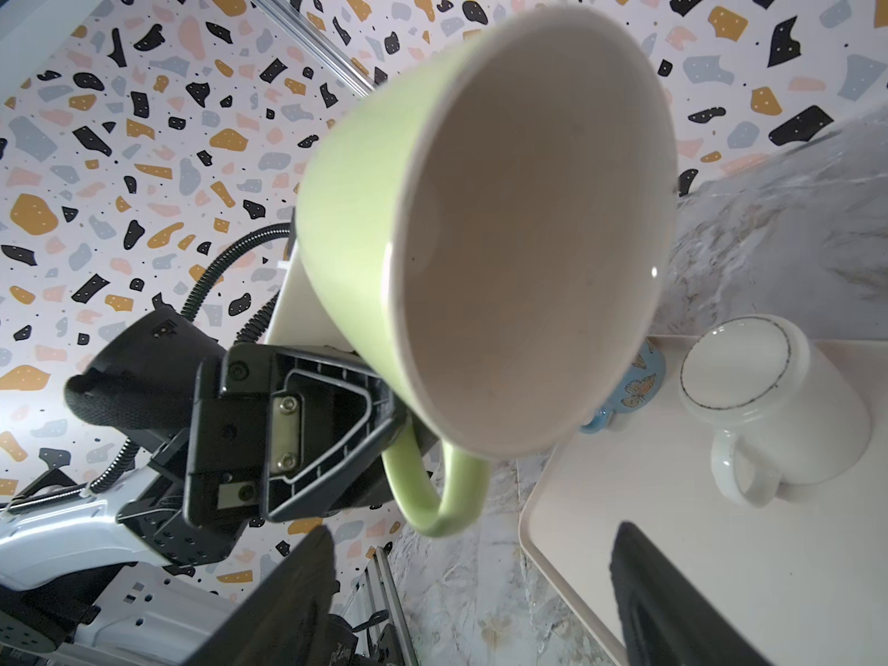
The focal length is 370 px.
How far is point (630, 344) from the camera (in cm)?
9.7
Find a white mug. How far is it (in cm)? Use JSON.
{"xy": [764, 387], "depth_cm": 22.6}
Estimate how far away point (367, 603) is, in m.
0.677
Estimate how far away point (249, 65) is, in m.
0.732
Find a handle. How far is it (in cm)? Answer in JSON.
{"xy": [727, 447], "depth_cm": 23.9}
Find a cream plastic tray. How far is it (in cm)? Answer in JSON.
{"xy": [867, 572], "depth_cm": 20.7}
